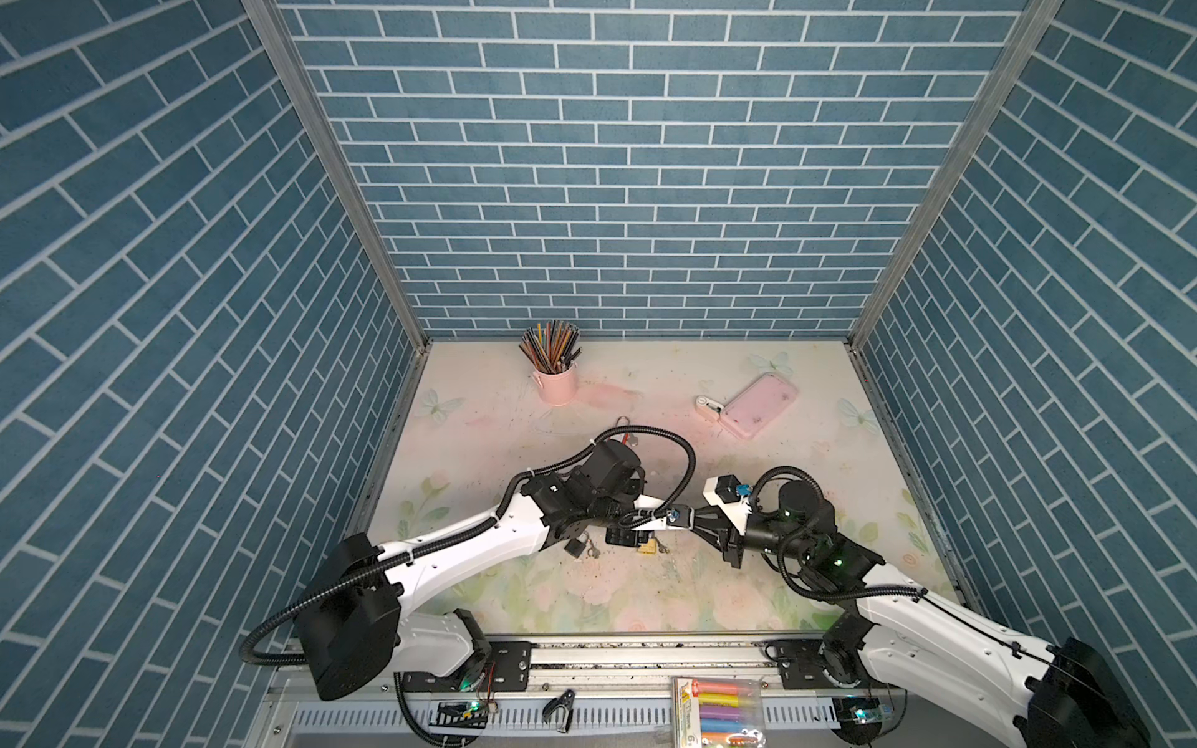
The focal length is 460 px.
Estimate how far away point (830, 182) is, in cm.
94.2
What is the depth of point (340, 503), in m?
0.926
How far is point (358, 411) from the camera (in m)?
0.983
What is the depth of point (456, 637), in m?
0.606
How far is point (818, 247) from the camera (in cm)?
105.9
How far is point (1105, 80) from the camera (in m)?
0.633
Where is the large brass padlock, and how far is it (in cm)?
(653, 545), 88.5 cm
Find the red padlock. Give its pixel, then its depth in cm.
(628, 439), 103.8 cm
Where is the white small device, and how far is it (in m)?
(701, 401), 1.080 m
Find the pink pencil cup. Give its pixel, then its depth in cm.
(556, 389), 104.3 cm
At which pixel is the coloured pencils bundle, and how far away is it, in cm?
(552, 346), 105.4 cm
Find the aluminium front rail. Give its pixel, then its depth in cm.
(551, 669), 76.4 cm
